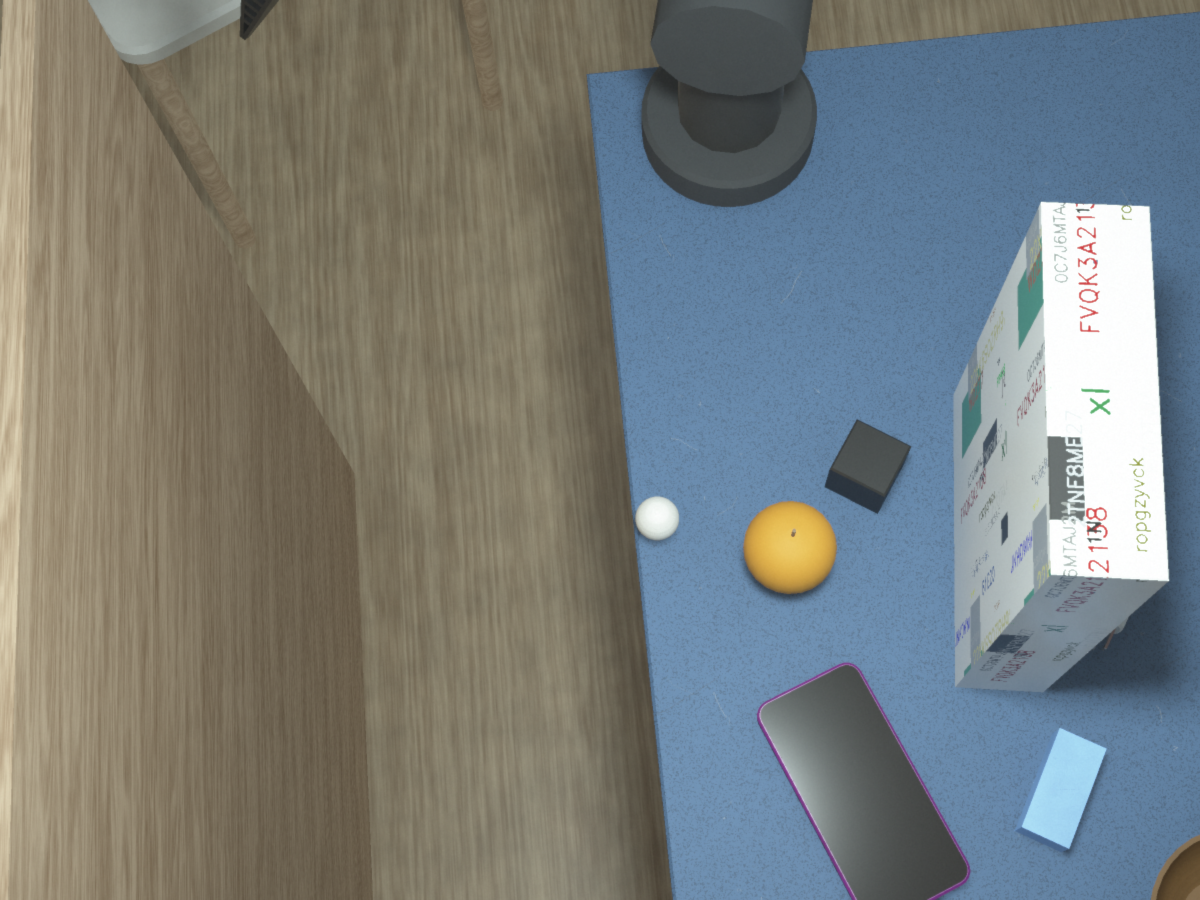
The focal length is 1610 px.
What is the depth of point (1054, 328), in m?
0.820
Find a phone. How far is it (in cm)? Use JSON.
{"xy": [861, 789], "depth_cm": 100.9}
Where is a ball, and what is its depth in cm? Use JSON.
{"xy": [657, 518], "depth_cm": 105.3}
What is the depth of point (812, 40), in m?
2.195
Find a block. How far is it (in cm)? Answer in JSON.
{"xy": [1060, 790], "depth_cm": 99.2}
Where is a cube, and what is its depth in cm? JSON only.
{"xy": [867, 466], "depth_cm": 104.8}
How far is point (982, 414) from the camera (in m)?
0.987
